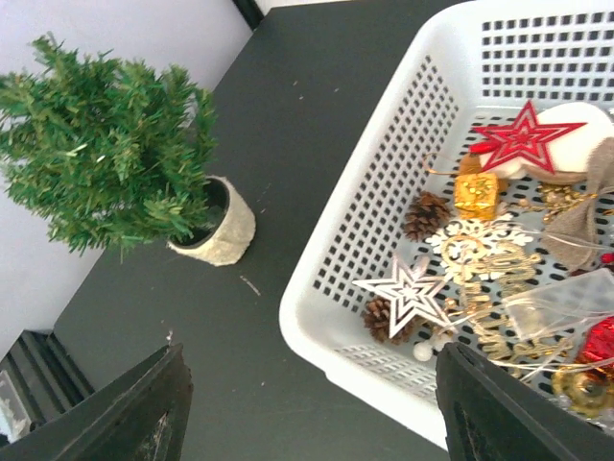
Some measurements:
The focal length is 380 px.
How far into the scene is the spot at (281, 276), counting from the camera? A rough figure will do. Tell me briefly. It's 17 in away.
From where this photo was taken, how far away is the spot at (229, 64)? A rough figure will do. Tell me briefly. Around 30 in.
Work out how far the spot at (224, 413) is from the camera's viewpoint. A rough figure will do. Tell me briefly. Roughly 15 in from the viewpoint.
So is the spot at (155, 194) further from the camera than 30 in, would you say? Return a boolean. False
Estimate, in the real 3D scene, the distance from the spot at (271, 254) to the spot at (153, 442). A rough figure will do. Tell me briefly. Estimated: 15 in.
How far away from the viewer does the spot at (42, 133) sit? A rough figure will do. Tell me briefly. It's about 11 in away.
